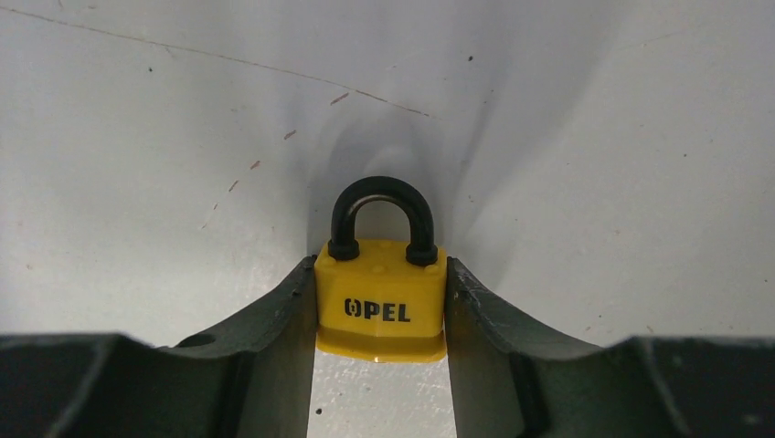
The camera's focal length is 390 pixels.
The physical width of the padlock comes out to 4.2 cm.
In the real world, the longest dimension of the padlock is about 6.1 cm.
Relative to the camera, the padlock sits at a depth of 12.4 cm.
